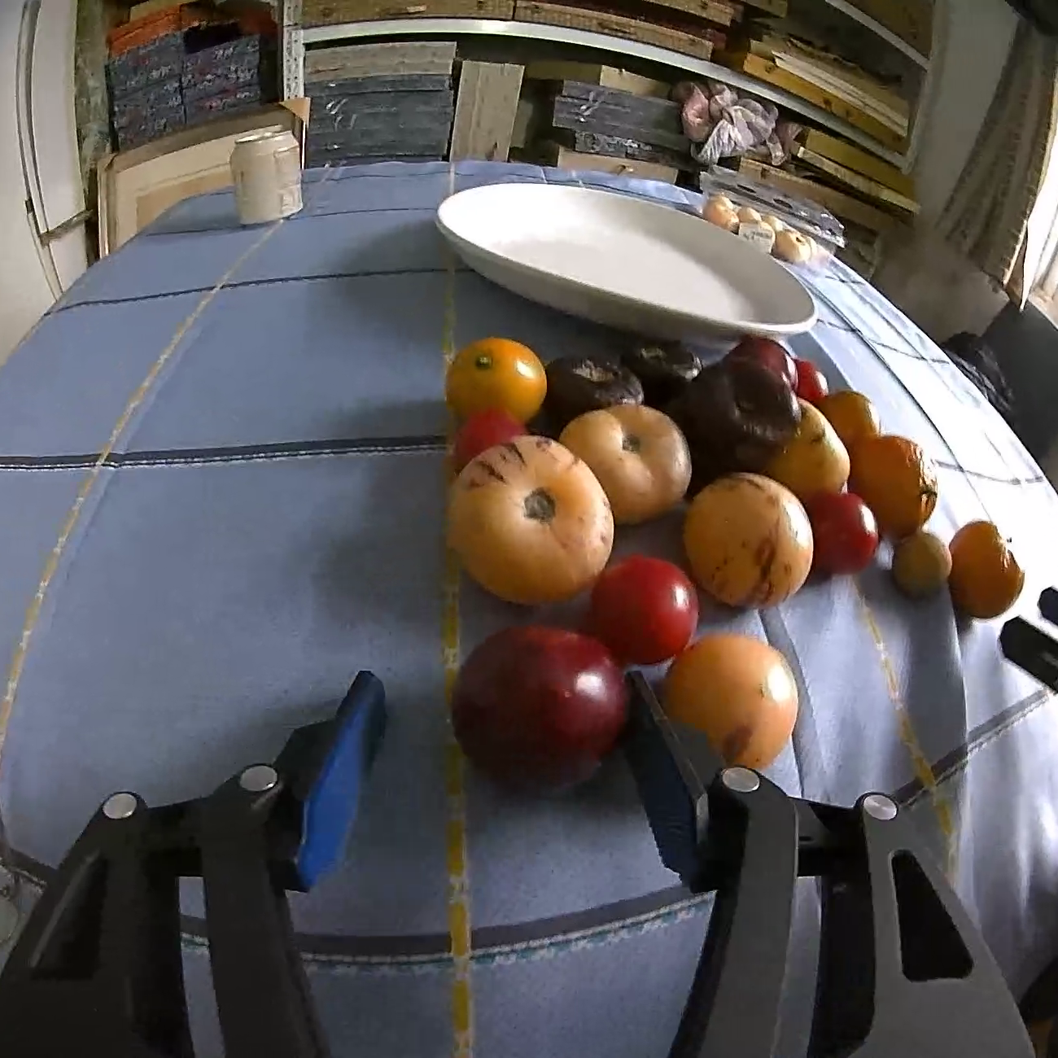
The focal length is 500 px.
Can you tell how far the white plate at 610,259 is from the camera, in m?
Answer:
0.313m.
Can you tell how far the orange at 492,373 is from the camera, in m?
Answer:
0.167m.
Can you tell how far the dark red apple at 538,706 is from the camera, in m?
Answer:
0.099m.
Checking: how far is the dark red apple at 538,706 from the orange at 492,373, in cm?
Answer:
11.7cm.
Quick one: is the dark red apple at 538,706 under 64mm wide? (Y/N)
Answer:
Y.
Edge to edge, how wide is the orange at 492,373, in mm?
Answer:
36mm.
